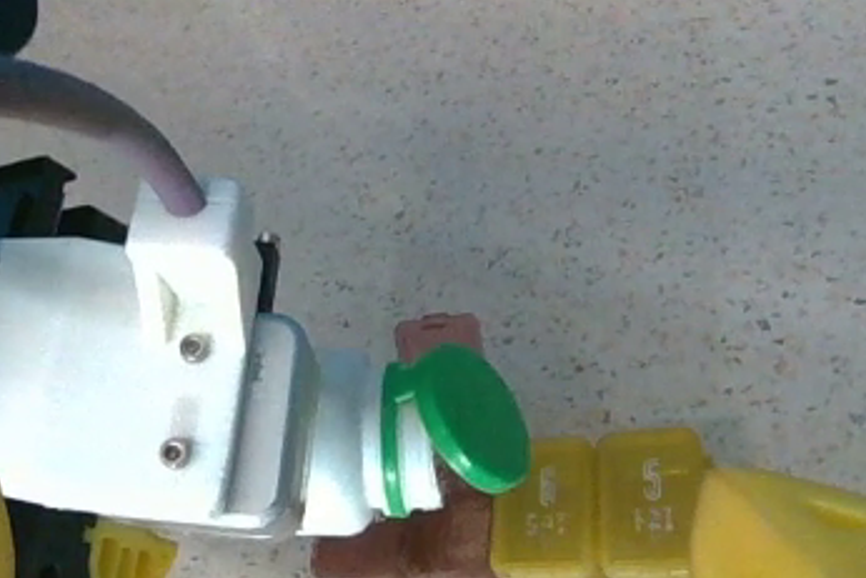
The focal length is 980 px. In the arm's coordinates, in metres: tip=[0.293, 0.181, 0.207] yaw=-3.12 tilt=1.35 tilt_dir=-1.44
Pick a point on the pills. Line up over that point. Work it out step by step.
Pills: at (601, 509)
Spot straight below the gripper: below the picture
Error right in the picture ~ -0.005 m
Error up in the picture ~ 0.091 m
Picture right, in the arm's axes = (cos(yaw), sin(yaw)) = (cos(-3.12), sin(-3.12)) = (-1.000, -0.022)
Picture up, in the arm's axes = (-sin(yaw), cos(yaw)) = (0.022, -1.000)
Move = error right * picture right + error up * picture up = -0.005 * (-1.000, -0.022) + 0.091 * (0.022, -1.000) = (0.007, -0.091) m
Goal = tip + move = (0.293, 0.181) + (0.007, -0.091) = (0.300, 0.090) m
Length of the move = sqrt(0.007**2 + (-0.091)**2) = 0.091 m
Lined up before the move (within 0.02 m)? 0.091 >= 0.02, so no
